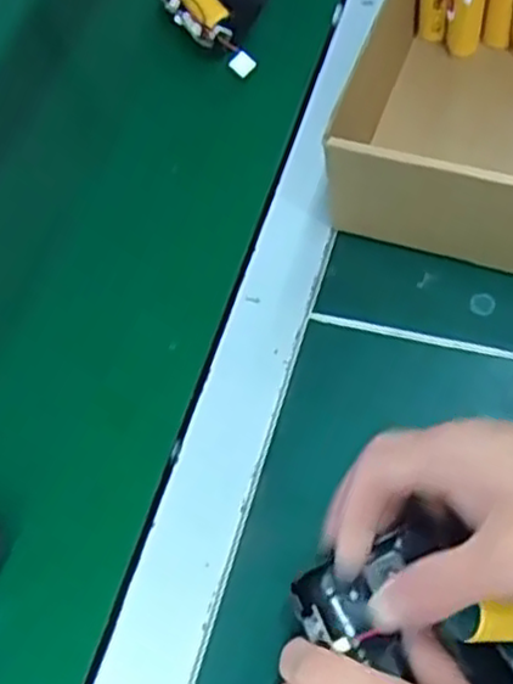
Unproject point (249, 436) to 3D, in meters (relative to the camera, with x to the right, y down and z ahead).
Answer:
(-0.003, 0.046, 0.401)

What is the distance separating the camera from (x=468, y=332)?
0.413 m

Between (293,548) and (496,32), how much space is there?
0.347 m

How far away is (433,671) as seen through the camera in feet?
1.001

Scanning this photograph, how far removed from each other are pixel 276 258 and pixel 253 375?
71 mm

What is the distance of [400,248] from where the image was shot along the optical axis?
44.0 cm

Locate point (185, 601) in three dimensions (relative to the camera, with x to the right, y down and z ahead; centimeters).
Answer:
(-3.1, 11.5, 36.6)

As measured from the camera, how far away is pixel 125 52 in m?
0.594

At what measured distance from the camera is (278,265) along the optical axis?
0.444 m

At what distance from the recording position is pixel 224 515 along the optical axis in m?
0.384

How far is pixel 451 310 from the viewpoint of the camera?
0.420 metres

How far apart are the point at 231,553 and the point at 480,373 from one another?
15.3cm

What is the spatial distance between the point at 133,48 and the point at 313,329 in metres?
0.290

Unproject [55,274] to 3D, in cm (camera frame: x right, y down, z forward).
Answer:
(-13.4, -4.6, 54.5)

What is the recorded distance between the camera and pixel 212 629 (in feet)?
1.176

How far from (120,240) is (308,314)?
171mm

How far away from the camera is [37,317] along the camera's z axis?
548 mm
